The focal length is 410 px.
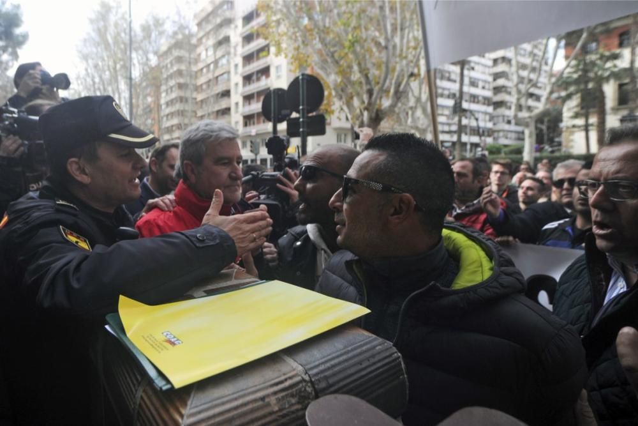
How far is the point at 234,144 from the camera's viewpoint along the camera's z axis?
2479 millimetres

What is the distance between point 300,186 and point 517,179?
7.99m

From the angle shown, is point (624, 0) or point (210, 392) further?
point (624, 0)

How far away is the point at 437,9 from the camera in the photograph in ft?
10.5

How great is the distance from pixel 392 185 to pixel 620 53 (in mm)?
35538

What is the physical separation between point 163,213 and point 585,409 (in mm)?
2089

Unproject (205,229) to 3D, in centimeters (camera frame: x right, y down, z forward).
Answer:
(-33, 5, 121)

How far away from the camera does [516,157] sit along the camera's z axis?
3862cm

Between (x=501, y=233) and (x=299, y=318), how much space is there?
11.6 ft

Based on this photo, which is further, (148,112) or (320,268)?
(148,112)

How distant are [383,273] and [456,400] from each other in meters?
0.46

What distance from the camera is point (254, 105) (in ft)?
165

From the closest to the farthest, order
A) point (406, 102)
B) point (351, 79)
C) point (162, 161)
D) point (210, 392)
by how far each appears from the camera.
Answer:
point (210, 392)
point (162, 161)
point (351, 79)
point (406, 102)

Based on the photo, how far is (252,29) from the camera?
19.1m

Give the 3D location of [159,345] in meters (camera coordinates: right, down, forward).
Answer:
(-0.27, 0.22, 0.68)

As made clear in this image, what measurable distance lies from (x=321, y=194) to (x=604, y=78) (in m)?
34.3

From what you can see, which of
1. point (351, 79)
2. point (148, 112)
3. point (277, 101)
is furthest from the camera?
point (148, 112)

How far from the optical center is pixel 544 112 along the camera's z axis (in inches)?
898

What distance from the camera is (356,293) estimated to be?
1523 millimetres

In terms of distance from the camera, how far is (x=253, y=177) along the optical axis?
3422 millimetres

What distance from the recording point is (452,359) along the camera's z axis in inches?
48.4

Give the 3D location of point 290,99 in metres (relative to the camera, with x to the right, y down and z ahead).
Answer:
(-0.34, -1.37, 4.98)
